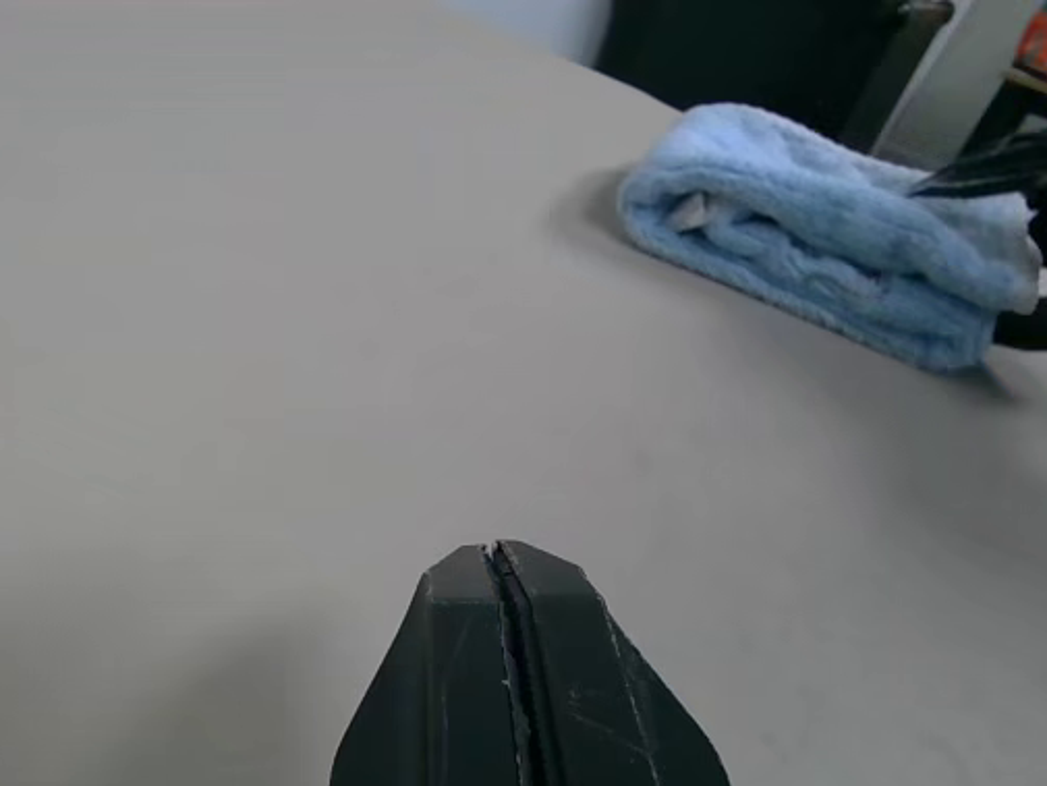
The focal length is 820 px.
**Question:** What would the towel located at (830, 218) measure tip to tip? Roughly is fine.
**Answer:** 166 mm

**Question:** How far off is the towel located at (830, 218) from whoever took this picture? Roughly is fine.
**Answer:** 329 mm

